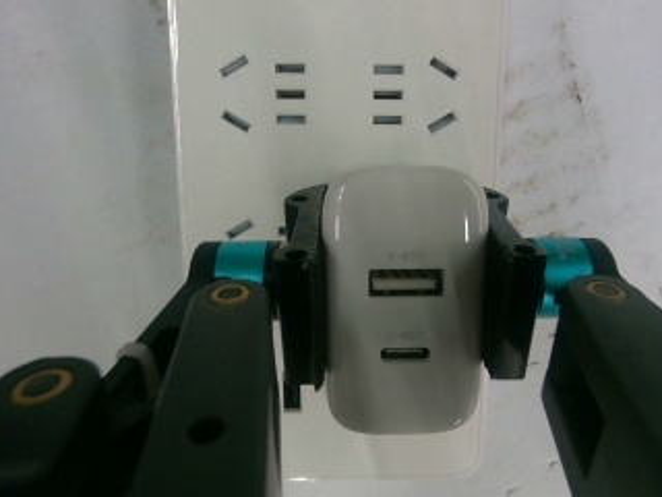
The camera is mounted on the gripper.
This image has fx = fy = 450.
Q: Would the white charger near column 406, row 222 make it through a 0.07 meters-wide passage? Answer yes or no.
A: Yes.
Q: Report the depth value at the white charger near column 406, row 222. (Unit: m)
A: Around 0.090 meters.
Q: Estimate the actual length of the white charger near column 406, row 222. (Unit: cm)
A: I make the white charger near column 406, row 222 about 5.9 centimeters.
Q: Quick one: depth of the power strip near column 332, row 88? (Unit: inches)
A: Looks like 4.6 inches.
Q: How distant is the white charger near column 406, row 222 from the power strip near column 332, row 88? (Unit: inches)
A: 1.9 inches or so.
